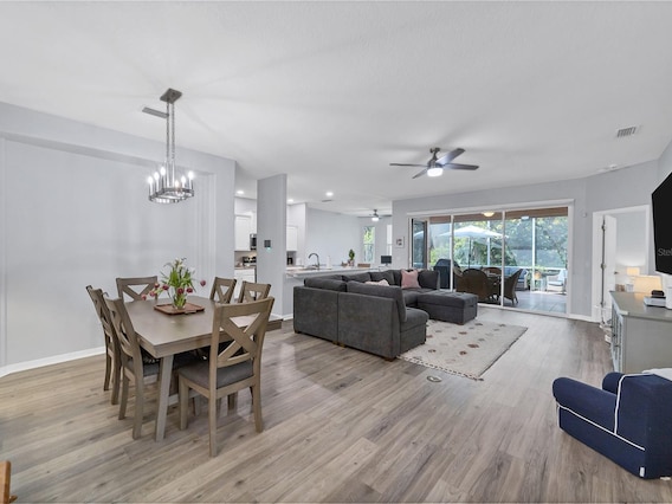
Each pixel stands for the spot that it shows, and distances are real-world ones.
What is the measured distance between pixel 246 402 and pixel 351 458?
1.12 meters

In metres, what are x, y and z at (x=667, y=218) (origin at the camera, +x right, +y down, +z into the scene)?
(3.22, -0.33, 3.19)

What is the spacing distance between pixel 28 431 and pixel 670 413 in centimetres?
424

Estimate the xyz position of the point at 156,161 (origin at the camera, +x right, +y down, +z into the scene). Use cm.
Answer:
(-237, -119, 398)

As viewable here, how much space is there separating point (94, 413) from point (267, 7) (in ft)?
10.6

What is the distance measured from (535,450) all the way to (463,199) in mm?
6301

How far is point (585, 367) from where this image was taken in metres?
3.71

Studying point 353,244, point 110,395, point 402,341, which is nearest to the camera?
point 110,395

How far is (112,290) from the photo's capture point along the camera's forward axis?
12.6ft

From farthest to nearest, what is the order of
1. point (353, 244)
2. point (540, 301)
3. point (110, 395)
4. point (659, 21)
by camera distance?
point (353, 244), point (540, 301), point (110, 395), point (659, 21)

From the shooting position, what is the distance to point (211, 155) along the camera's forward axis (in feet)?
15.0

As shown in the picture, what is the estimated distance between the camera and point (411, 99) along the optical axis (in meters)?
2.97

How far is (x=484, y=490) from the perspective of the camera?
182 centimetres

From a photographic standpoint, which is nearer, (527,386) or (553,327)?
(527,386)

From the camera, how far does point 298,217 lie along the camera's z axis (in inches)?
363

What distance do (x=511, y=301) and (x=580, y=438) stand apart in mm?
5654

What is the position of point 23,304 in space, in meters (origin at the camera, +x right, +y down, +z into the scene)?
(-3.40, 0.57, 3.21)

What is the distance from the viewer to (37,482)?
67.6 inches

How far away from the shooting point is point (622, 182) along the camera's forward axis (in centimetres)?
550

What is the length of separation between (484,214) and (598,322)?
3004 mm

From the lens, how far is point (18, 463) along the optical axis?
185cm

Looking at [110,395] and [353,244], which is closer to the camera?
[110,395]
